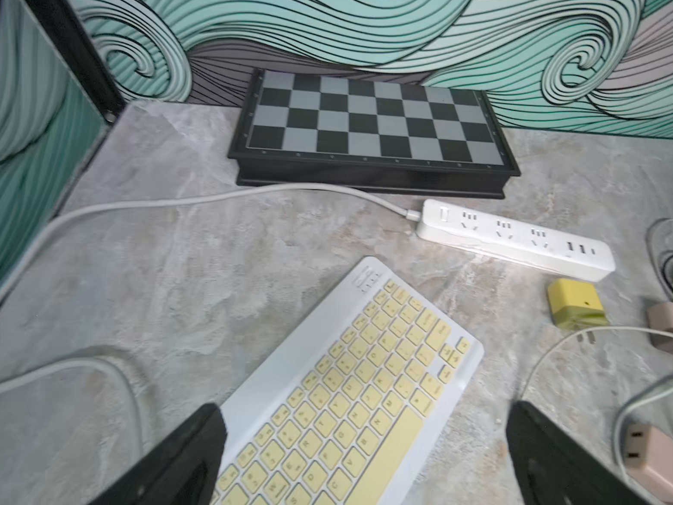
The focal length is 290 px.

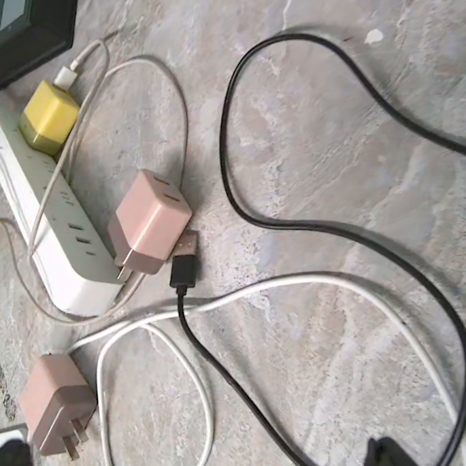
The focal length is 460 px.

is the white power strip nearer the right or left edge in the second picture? left
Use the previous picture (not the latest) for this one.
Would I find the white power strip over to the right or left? right
